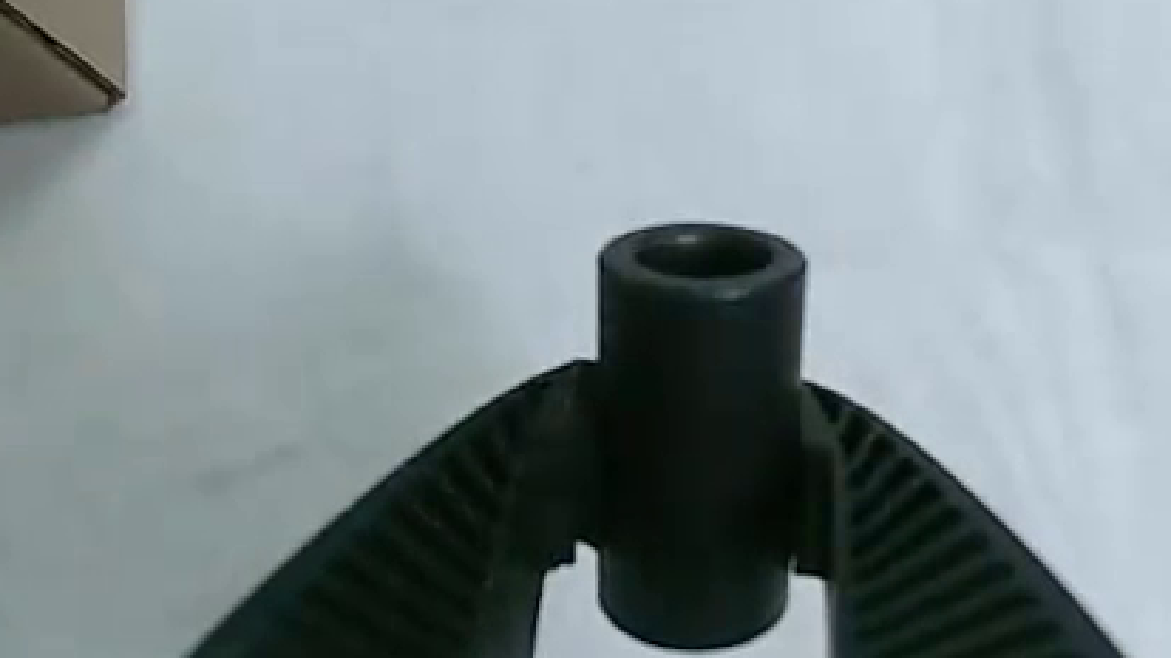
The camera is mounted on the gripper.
how wide would u say the sleeve is
Answer:
It measures about 0.8 in.
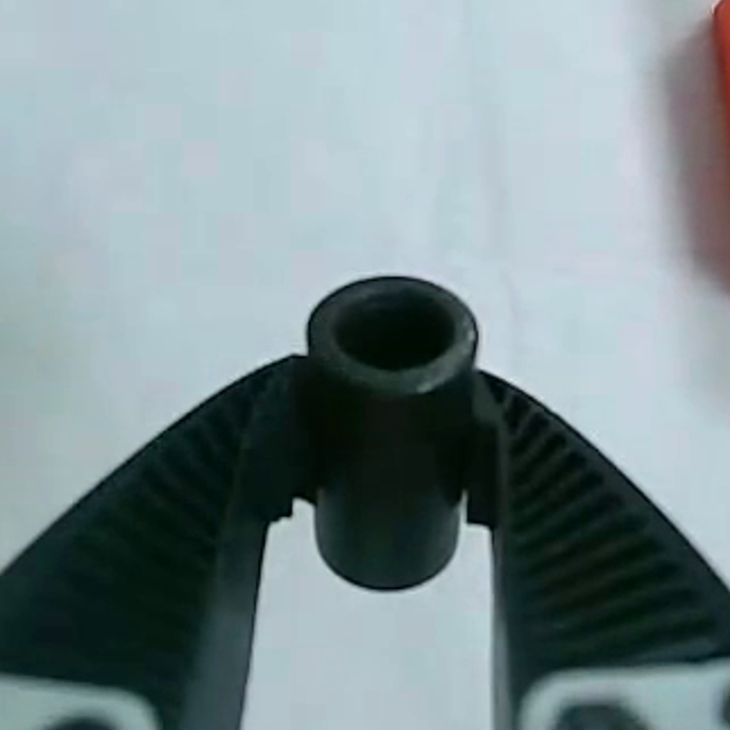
how wide would u say the black cylindrical sleeve is
Answer:
It measures about 0.8 in.
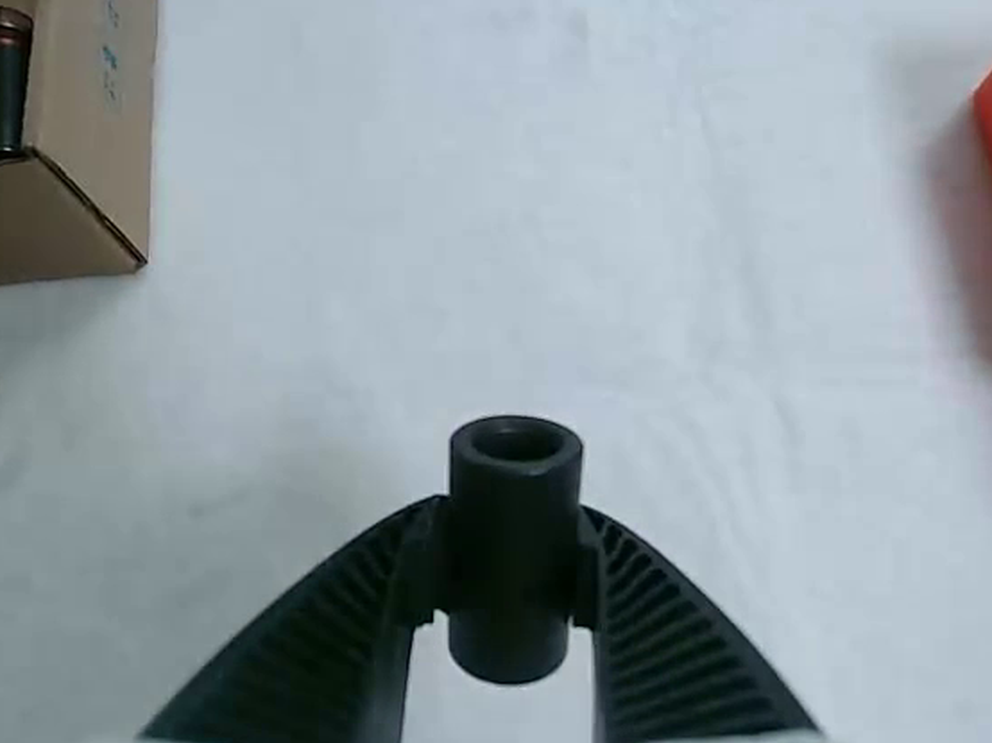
how wide would u say the short black tube-shaped sleeve is
Answer:
It measures about 0.8 in.
